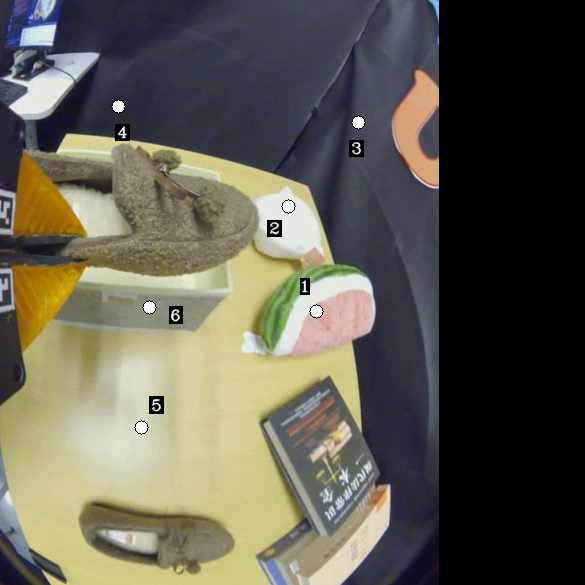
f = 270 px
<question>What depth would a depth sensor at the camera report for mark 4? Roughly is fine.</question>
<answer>~818 mm</answer>
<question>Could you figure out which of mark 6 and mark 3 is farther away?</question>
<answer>mark 3</answer>
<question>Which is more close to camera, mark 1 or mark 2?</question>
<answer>mark 1</answer>
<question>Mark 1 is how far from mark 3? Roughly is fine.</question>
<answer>~674 mm</answer>
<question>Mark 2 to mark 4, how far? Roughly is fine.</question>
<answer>~916 mm</answer>
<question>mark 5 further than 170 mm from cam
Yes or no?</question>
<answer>yes</answer>
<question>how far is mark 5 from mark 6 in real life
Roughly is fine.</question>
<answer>~186 mm</answer>
